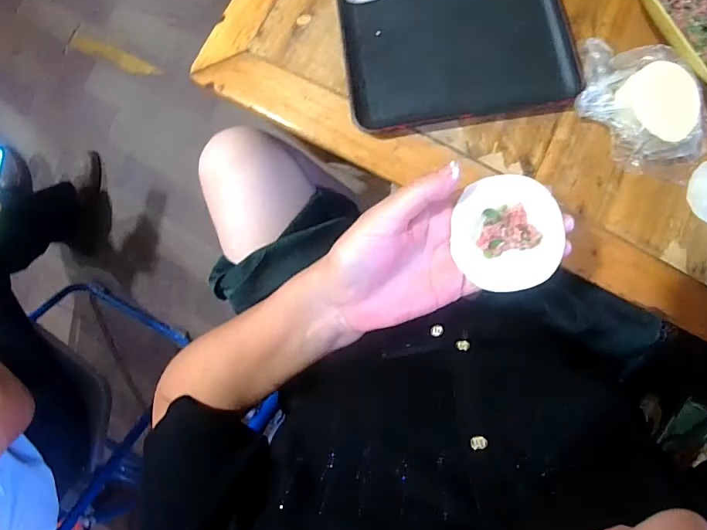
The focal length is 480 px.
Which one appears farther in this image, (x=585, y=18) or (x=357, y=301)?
(x=585, y=18)

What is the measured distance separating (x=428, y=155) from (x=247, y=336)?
23.2 cm

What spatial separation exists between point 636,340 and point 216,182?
1.801ft

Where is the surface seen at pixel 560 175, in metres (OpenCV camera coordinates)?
(0.198, -0.084, 0.421)

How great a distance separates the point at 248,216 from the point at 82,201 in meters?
0.829

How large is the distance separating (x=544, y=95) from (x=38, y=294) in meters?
1.364

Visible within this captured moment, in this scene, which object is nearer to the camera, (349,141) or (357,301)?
(357,301)

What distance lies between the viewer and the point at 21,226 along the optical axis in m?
0.909

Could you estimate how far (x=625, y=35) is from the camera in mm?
399

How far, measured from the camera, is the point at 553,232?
0.288 m

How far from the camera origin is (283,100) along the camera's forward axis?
44.9 cm

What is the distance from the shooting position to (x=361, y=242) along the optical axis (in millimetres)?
284

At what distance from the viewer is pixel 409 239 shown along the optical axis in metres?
0.291

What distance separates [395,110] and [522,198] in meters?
0.186

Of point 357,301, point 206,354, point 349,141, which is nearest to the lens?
point 357,301

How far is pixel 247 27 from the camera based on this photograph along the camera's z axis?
0.451 m

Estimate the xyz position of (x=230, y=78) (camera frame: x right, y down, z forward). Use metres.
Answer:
(-0.131, -0.186, 0.452)

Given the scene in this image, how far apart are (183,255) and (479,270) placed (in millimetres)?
979

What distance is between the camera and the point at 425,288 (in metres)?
0.311

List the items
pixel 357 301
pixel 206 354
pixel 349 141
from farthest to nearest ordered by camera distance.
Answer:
pixel 349 141
pixel 206 354
pixel 357 301

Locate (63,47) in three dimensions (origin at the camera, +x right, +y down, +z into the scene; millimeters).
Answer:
(-947, -633, 1181)

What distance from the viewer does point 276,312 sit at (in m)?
0.329
